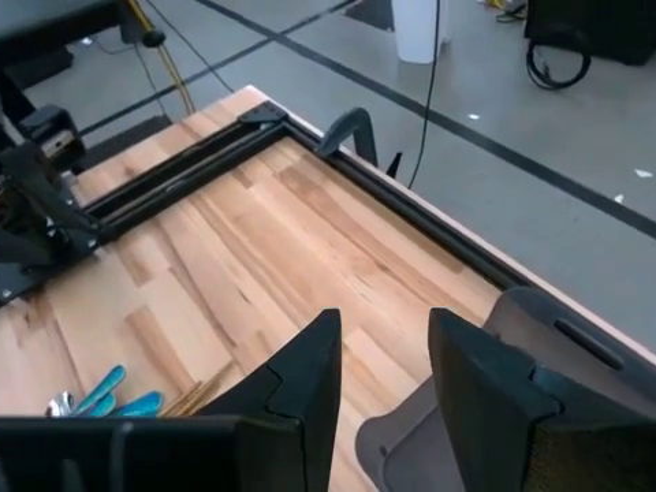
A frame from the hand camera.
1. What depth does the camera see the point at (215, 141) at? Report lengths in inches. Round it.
Around 27 inches.
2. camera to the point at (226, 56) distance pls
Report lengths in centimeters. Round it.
275 centimeters.
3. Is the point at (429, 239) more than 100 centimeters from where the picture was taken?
No
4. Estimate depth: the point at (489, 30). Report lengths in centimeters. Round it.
Approximately 242 centimeters.
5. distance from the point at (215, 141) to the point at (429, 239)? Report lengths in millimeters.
It comes to 365 millimeters.
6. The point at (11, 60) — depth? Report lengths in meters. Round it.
The point at (11, 60) sits about 0.79 meters away.
